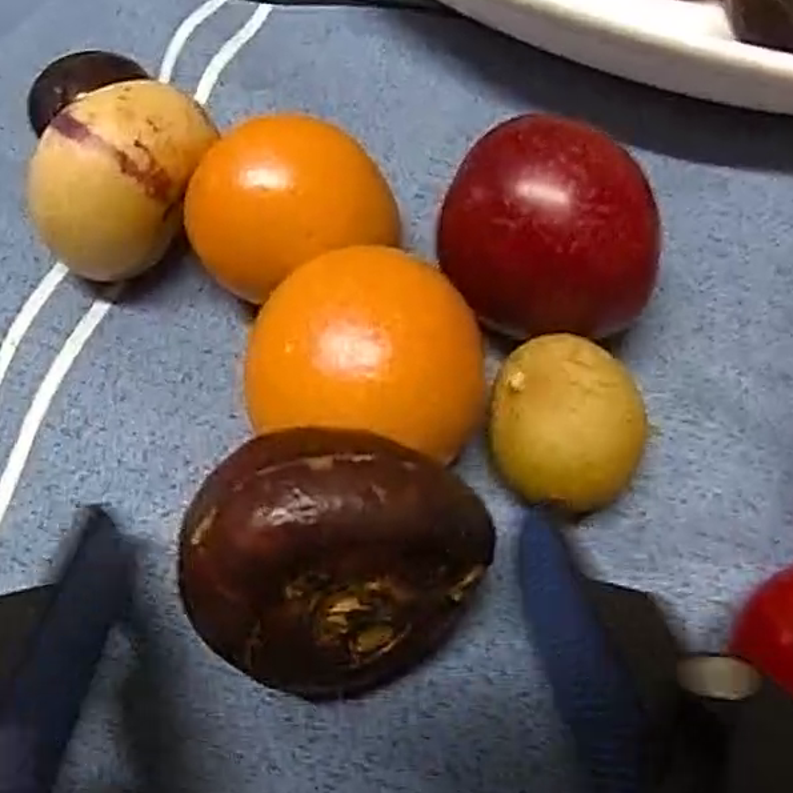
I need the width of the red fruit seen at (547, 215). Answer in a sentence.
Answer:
The red fruit seen at (547, 215) is approximately 3.7 cm in width.
